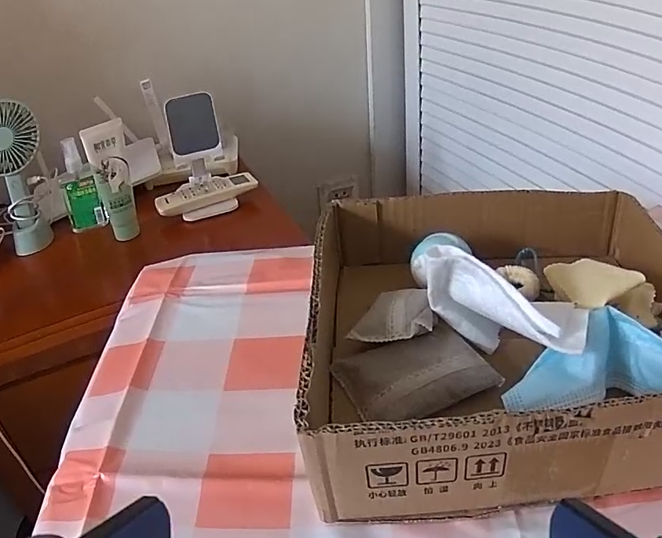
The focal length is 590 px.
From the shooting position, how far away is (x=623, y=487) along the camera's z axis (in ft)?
0.897

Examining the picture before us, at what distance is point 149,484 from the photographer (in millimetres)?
321

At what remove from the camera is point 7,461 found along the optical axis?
2.003 feet

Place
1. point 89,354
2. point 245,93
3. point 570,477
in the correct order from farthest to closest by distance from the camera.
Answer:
1. point 245,93
2. point 89,354
3. point 570,477

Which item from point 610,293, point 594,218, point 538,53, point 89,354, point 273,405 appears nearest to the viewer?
point 610,293

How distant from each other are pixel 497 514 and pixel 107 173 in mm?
581

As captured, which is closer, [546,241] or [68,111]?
[546,241]

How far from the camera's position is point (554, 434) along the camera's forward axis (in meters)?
0.251

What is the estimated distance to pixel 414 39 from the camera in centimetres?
96.6

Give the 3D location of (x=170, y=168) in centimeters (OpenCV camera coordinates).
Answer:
(-23.5, -15.2, 83.8)

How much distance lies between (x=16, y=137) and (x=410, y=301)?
1.910 ft

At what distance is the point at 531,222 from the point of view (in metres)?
0.462

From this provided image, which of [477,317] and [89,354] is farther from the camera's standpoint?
[89,354]

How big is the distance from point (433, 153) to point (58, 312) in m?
0.690

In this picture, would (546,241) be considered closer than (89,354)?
Yes

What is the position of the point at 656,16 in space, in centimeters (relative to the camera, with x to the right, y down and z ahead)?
(32.8, -27.8, 50.4)

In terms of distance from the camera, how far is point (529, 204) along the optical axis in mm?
454

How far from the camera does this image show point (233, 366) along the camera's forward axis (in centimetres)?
41.1

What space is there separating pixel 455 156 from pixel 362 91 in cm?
22.3

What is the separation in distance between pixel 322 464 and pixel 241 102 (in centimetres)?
81.9

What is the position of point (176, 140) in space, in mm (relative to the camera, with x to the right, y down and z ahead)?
(-198, -169, 727)

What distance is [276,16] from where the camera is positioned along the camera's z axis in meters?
0.922

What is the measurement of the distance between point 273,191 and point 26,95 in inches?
18.91
